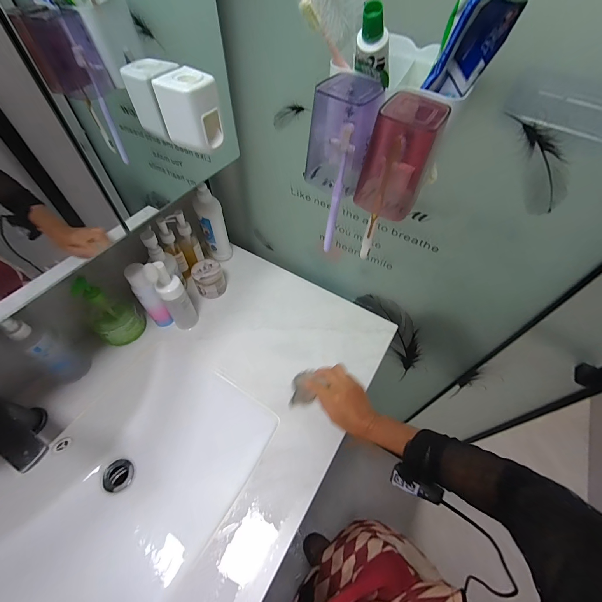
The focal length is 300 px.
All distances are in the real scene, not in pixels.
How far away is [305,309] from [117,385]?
42.4 centimetres

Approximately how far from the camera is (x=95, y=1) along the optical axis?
43.9 centimetres

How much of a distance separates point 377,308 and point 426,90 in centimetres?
46.2

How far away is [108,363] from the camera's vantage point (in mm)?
604

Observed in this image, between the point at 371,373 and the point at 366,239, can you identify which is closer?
the point at 366,239

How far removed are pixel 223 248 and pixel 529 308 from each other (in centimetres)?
63.6

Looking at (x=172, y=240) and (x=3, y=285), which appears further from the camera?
(x=3, y=285)

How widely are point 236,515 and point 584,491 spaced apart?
1.579 m

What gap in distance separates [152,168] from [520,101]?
31.11 inches

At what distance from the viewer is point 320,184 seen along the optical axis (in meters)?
0.526

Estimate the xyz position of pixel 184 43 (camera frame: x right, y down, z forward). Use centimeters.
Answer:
(-20.2, -44.5, 51.1)

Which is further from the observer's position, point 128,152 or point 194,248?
point 128,152

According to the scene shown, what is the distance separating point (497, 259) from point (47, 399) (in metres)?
0.822

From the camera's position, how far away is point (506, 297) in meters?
0.509

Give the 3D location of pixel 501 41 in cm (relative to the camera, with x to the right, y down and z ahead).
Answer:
(17.4, -22.5, 25.6)

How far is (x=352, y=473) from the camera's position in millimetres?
1204

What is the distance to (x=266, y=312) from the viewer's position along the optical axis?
0.679m

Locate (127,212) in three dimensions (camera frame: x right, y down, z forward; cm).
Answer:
(-60.0, -30.7, 102.4)

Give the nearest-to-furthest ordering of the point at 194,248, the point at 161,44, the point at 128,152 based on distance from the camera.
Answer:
the point at 161,44 → the point at 194,248 → the point at 128,152

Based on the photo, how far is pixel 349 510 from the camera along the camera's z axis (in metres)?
1.163

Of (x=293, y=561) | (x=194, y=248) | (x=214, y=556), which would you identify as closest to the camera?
(x=214, y=556)

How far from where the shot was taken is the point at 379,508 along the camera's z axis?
1.151 metres

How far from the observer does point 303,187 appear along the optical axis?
55.3 centimetres
